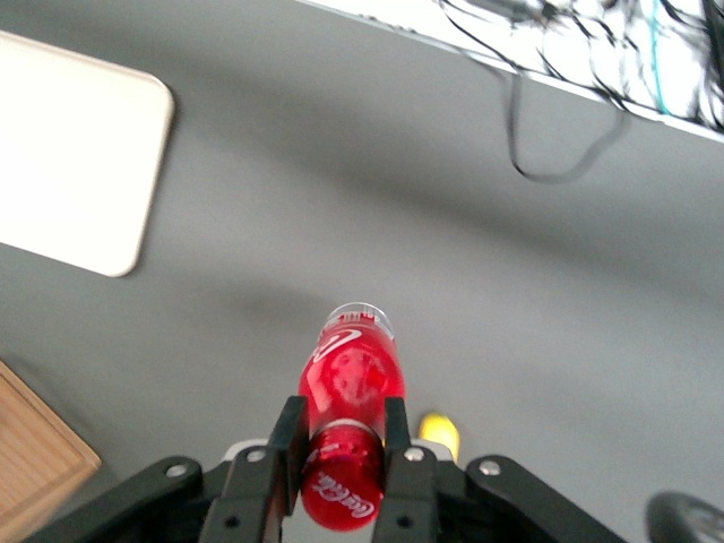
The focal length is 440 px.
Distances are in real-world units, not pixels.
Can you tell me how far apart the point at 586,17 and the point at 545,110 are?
4.68 inches

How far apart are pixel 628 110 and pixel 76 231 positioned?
731 millimetres

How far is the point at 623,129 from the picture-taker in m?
0.535

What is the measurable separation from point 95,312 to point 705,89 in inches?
32.88

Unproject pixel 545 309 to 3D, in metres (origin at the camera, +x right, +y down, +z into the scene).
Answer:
(0.230, 0.048, 0.561)

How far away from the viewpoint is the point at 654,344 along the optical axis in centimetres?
55.8

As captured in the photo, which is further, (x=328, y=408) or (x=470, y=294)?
(x=470, y=294)

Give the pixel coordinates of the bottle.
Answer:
(351,390)

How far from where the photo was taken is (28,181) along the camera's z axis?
0.580 m

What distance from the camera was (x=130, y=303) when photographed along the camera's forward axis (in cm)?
59.0

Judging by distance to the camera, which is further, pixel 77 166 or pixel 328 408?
pixel 77 166

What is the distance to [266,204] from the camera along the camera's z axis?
1.863 feet

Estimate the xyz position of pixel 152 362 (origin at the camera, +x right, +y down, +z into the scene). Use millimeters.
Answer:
(-296, 125, 596)

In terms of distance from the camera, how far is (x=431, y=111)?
546 mm

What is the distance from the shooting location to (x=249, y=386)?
1.941 ft

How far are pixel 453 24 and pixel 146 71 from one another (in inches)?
15.59

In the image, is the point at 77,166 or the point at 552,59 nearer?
the point at 552,59

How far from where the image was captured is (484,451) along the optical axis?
58.3 cm
